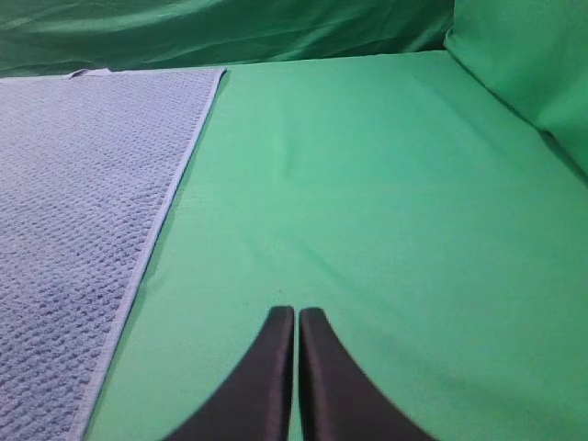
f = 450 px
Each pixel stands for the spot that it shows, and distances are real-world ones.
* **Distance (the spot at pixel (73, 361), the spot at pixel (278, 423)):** 9.6 inches
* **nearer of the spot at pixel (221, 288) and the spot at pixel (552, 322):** The spot at pixel (552, 322)
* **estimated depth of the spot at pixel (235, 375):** 3.3 inches
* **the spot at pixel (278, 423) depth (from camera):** 2.7 inches
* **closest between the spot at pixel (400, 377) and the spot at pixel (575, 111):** The spot at pixel (400, 377)
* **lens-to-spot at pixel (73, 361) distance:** 10.6 inches
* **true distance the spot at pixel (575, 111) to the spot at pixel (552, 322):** 7.5 inches
